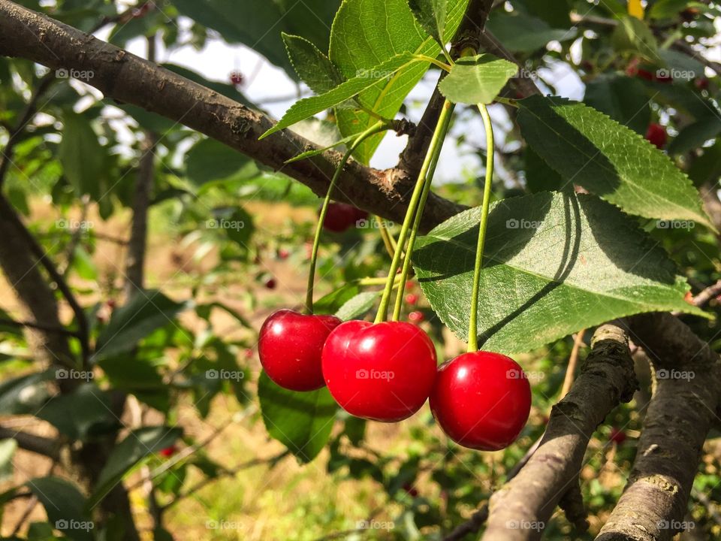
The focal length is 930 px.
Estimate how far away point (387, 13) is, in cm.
19.1
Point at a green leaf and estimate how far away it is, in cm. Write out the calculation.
Location: (546, 271)
Edges: (417, 273), (674, 267)
Apparent size = sqrt((674 - 417)^2 + (273 - 267)^2) = 257 px
Real size ≈ 4.9 cm
Depth = focal length * real size / apparent size = 930 * 4.9 / 257 = 17.7 cm
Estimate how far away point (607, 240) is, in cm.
17.3
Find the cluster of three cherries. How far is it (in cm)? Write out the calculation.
Location: (398, 375)
Edges: (260, 336), (529, 411)
Apparent size = sqrt((529 - 260)^2 + (411 - 336)^2) = 279 px
Real size ≈ 5.2 cm
Depth = focal length * real size / apparent size = 930 * 5.2 / 279 = 17.3 cm
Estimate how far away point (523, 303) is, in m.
0.177
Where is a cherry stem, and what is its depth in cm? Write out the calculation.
Location: (481, 230)
Edges: (472, 352), (486, 108)
Apparent size = sqrt((486 - 472)^2 + (352 - 108)^2) = 244 px
Real size ≈ 4.5 cm
Depth = focal length * real size / apparent size = 930 * 4.5 / 244 = 17.2 cm
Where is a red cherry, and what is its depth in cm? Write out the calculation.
Location: (379, 369)
Edges: (322, 358), (433, 379)
Apparent size = sqrt((433 - 322)^2 + (379 - 358)^2) = 113 px
Real size ≈ 2.1 cm
Depth = focal length * real size / apparent size = 930 * 2.1 / 113 = 17.3 cm
